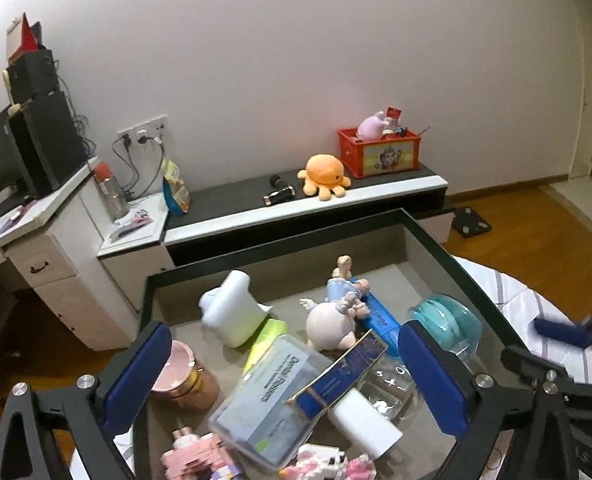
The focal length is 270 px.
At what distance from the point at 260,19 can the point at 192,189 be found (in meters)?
0.822

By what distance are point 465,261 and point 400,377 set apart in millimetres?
176

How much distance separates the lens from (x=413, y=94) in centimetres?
113.5

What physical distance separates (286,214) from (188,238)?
1.174 ft

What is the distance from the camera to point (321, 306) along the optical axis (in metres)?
0.213

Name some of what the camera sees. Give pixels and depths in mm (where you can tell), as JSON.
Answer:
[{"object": "clear plastic box", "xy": [262, 400]}, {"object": "dark-rimmed tray", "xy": [419, 256], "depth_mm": 264}]

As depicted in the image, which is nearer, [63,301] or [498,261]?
[63,301]

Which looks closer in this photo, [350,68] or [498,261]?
[350,68]

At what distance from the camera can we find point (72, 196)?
75.6 cm

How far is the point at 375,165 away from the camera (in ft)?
3.565

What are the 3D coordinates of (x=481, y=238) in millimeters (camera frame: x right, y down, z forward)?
(1049, -10, 1293)

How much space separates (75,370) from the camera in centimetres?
89.0

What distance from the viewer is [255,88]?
997 millimetres

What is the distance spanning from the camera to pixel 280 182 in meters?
1.058

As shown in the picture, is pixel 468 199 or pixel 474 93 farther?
pixel 468 199

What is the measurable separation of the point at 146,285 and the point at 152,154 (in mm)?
1030

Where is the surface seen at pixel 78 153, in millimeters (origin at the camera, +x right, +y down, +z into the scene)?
(-905, -371, 839)

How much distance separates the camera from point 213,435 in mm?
149
